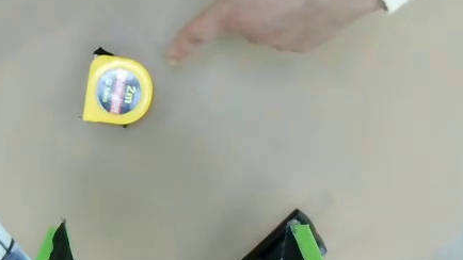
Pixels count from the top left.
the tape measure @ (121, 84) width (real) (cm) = 6
